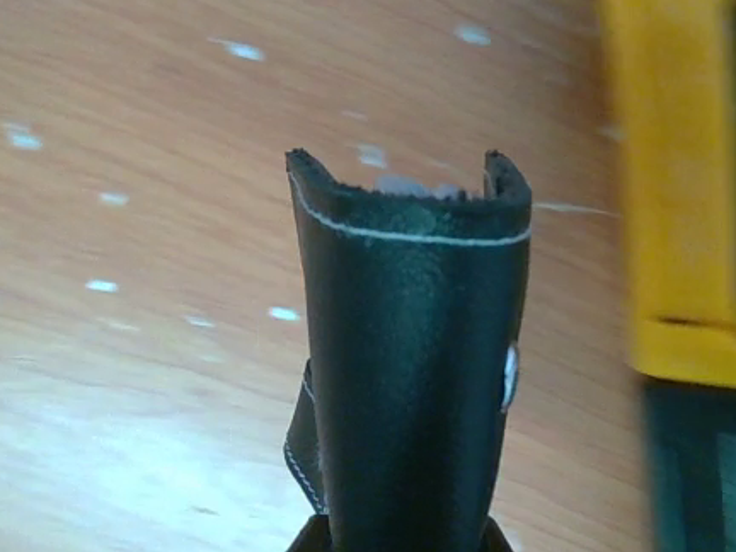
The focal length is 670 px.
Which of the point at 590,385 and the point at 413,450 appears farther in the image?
the point at 590,385

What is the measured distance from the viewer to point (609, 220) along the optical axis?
207 millimetres

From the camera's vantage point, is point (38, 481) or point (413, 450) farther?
point (38, 481)

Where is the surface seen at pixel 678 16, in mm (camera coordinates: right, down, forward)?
(74, -62, 158)

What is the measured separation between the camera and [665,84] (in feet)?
0.53

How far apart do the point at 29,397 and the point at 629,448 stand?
195mm

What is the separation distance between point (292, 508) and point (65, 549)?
77 mm

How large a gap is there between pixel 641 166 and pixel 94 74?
0.528ft

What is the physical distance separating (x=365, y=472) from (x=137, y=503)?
18.1 cm

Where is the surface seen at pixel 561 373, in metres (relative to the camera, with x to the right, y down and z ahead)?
(0.062, 0.032, 0.211)

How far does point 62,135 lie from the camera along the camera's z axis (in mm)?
210

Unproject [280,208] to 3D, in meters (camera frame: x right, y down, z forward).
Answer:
(-0.027, -0.021, 0.209)

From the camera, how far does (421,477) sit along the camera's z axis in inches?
2.41

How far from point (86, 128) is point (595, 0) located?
6.28 inches

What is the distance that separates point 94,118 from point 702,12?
17.1 centimetres

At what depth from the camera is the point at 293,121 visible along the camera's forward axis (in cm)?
20.7

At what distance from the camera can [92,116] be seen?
209 mm

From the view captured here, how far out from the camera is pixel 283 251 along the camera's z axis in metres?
0.21

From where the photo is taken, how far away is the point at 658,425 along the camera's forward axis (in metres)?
0.18

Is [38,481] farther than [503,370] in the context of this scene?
Yes

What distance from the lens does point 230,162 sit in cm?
20.9
